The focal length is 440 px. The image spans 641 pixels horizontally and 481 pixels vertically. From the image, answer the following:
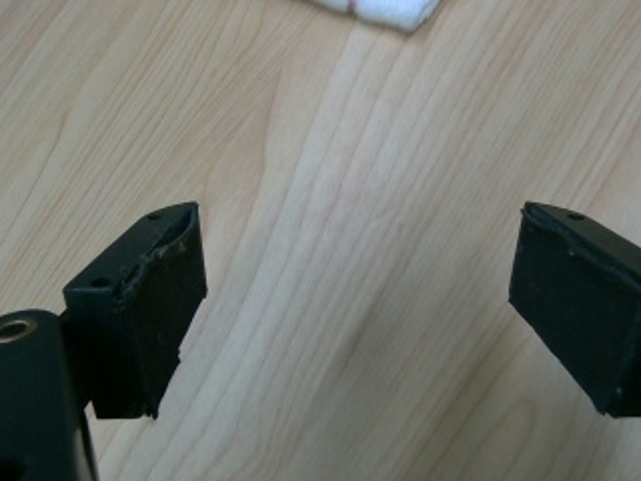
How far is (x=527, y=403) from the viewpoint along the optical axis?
0.116 metres

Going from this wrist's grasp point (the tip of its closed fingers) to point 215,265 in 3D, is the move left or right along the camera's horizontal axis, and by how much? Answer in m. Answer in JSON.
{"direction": "left", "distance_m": 0.045}

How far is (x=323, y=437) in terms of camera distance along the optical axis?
0.129 metres

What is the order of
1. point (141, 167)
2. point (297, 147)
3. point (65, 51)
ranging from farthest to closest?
1. point (65, 51)
2. point (141, 167)
3. point (297, 147)

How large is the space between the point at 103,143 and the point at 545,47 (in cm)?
18.3

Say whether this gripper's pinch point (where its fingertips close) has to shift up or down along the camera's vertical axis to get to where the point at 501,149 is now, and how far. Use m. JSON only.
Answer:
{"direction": "up", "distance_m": 0.025}

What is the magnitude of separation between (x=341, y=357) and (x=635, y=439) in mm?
79

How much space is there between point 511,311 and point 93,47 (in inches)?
9.01

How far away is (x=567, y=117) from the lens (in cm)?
13.5

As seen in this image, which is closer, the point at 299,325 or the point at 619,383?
the point at 619,383

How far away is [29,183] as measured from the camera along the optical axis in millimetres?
205

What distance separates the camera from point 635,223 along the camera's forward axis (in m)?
0.120

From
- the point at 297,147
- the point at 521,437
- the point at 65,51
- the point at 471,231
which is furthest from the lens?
the point at 65,51

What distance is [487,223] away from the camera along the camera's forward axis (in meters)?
0.133

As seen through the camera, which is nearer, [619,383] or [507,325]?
[619,383]

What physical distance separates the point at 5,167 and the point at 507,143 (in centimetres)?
22.7

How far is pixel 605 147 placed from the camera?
129 millimetres

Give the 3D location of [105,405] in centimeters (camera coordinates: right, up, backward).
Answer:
(-3.5, -2.7, -7.2)

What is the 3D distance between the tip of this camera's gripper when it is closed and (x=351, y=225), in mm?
40

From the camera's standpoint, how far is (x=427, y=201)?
0.141 meters

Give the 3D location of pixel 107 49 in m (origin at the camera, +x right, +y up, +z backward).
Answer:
(-0.106, 0.095, -0.217)

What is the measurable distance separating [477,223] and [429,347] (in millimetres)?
41

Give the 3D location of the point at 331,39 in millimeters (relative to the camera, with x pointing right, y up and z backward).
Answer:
(5, 81, -174)

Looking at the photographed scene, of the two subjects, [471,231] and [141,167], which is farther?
[141,167]

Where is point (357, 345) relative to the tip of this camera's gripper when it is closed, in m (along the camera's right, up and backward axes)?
(0.005, -0.037, -0.027)

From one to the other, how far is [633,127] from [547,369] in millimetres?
78

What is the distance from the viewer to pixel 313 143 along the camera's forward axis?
0.162 metres
